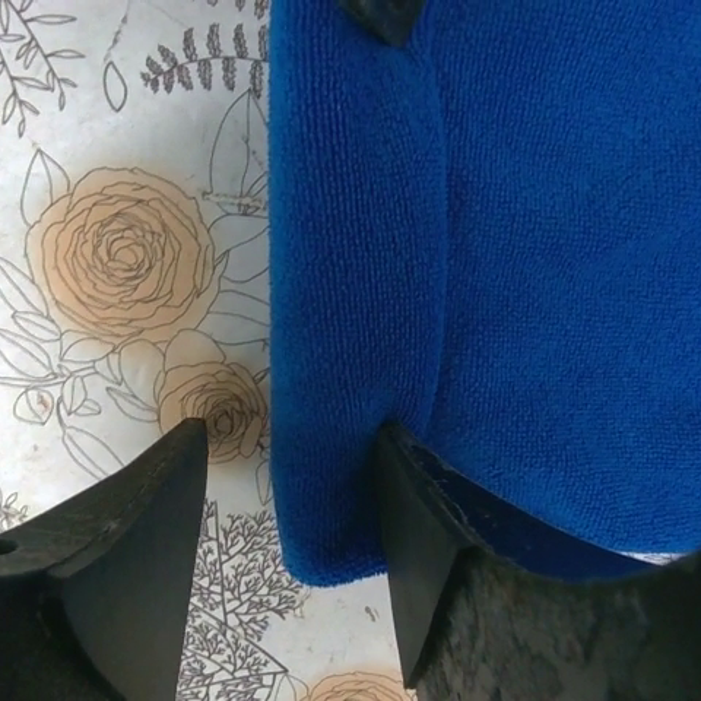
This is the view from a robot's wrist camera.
Centering the tool tip on the blue towel at (589,183) calls for a sideways translation of 6 centimetres to the right.
For the fingertips to be even with the blue towel at (589,183), the arm must advance 3 centimetres.
